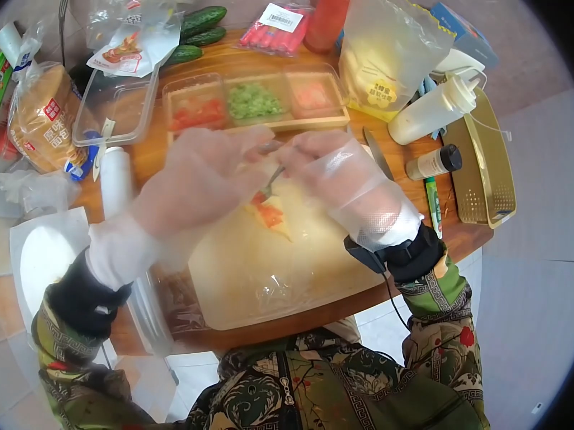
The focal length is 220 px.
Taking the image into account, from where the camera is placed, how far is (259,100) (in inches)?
11.82

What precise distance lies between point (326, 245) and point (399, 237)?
141 mm

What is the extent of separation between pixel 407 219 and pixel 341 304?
0.20m

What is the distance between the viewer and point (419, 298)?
0.22 m

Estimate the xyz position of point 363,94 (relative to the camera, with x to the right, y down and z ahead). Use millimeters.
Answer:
(133, -203, 316)

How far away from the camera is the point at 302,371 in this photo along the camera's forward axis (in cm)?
22.3

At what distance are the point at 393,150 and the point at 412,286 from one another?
0.26 m

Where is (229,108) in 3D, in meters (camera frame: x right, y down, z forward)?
(-0.084, -0.163, 0.299)

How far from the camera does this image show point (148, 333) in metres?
0.23

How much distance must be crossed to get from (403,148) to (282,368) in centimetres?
42.6

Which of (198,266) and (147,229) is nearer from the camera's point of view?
(147,229)

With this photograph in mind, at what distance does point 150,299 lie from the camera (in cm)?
25.2

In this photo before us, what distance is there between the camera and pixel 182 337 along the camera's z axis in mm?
281

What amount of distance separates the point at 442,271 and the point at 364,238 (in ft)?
0.37

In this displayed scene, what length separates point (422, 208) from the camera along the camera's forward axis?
1.260ft

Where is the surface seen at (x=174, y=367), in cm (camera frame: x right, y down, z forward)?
(-59.7, 84.1, 87.7)

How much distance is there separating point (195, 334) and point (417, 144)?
539 mm

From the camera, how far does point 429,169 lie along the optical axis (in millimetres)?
317

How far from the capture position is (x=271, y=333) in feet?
1.03

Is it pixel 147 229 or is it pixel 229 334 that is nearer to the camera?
pixel 147 229
